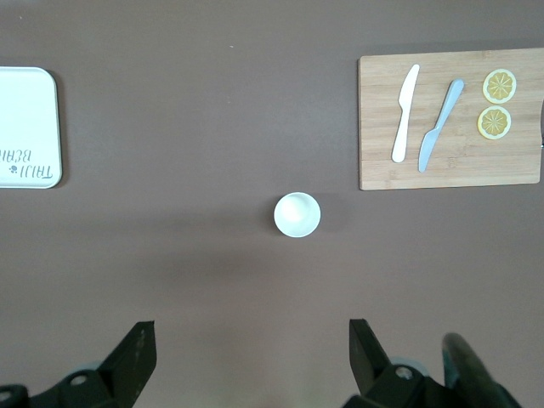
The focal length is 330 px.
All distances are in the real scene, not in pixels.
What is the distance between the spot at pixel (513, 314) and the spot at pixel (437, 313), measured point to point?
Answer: 153 millimetres
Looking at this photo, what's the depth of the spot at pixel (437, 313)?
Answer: 652 millimetres
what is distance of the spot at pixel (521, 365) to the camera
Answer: 664 millimetres
